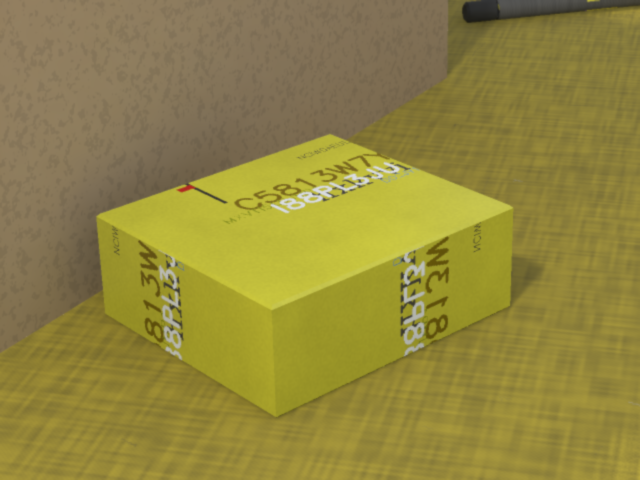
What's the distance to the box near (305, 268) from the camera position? 37.2 centimetres.
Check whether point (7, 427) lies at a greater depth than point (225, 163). No.
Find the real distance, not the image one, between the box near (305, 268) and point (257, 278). 1.2 centimetres.
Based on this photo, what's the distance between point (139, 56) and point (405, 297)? 10.2 centimetres.
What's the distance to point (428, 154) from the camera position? 51.5 centimetres.
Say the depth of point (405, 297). 38.5 centimetres.
